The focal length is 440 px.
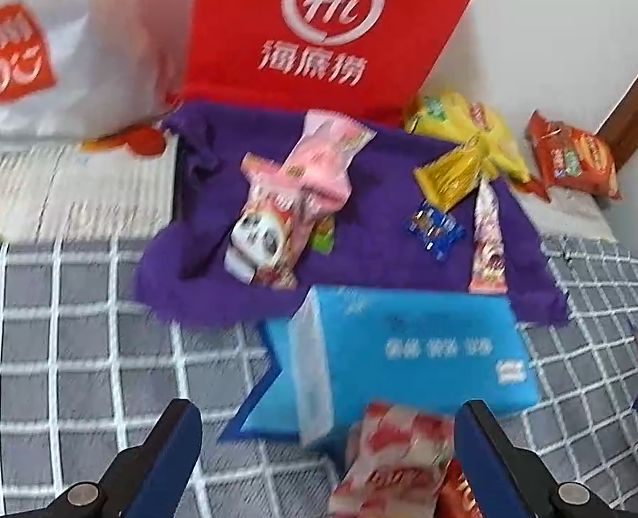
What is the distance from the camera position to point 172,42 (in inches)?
16.32

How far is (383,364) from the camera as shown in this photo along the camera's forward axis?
24.0 cm

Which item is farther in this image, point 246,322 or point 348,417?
point 246,322

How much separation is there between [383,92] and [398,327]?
0.830 feet

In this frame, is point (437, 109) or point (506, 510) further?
point (437, 109)

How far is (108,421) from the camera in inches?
8.89

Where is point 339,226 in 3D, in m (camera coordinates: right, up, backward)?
(0.017, 0.028, -0.373)

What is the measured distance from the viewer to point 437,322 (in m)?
0.268

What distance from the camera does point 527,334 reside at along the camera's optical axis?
0.370 meters

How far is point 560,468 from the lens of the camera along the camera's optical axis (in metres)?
0.291

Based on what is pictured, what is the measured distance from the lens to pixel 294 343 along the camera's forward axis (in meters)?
0.289

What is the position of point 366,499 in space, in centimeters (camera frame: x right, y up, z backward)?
(2.7, -13.5, -22.0)

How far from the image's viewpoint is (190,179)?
336mm

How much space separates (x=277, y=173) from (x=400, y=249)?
13.7cm

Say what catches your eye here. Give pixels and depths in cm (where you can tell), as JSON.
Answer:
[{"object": "blue candy", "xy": [432, 230], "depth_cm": 38.6}, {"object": "purple cloth", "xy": [372, 262], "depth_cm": 35.7}, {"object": "blue tissue box", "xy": [407, 362], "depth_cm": 24.4}, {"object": "white plastic bag", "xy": [1, 6]}, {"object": "pink packet", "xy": [326, 159], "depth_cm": 30.0}, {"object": "pink stick", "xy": [487, 241], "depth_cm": 38.6}]

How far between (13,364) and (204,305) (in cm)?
13.6

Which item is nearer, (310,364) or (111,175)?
(310,364)

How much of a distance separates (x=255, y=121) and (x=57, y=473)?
334mm
